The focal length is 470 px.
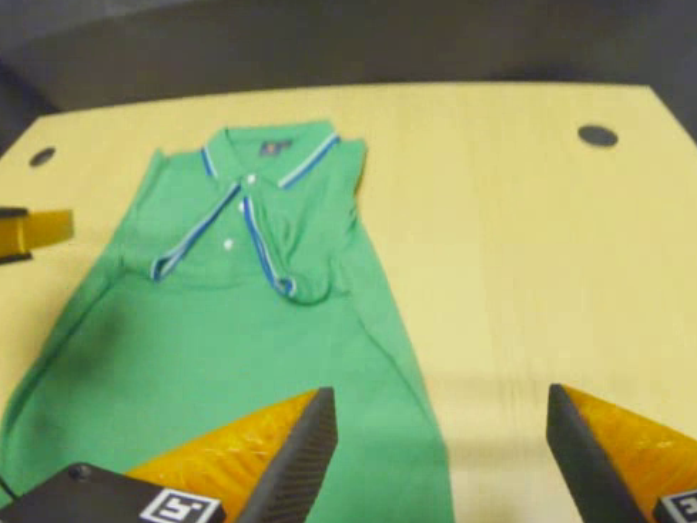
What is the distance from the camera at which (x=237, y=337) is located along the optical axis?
1.207 ft

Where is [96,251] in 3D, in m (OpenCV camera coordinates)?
(-0.290, -0.002, 0.467)

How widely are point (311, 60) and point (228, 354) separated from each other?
0.484 meters

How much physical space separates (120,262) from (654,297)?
20.44 inches

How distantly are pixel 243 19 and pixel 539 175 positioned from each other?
473mm

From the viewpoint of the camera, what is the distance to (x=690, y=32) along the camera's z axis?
0.446 m

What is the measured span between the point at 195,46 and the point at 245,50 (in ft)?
0.271

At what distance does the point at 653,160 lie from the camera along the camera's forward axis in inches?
17.72

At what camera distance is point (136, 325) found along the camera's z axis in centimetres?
38.5

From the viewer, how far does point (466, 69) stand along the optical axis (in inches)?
23.30

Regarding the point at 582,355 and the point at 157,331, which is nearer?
the point at 582,355

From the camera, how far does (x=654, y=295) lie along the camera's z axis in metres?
0.332

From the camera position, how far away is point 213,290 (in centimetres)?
40.4

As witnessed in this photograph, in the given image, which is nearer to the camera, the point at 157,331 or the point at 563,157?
the point at 157,331

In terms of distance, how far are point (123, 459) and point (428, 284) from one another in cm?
31.0

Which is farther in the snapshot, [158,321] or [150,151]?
[150,151]

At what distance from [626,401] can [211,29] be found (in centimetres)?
70.8

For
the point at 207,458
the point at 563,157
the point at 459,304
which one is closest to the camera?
the point at 207,458

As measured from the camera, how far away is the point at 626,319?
32.3 cm

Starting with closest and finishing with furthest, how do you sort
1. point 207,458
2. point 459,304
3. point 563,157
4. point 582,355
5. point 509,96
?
point 207,458 < point 582,355 < point 459,304 < point 563,157 < point 509,96

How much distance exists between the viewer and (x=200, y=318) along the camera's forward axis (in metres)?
0.384

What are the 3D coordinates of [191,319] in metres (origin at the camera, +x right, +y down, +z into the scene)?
(-0.138, 0.060, 0.384)

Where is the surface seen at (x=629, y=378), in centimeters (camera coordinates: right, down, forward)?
(20.4, 10.9, 28.9)
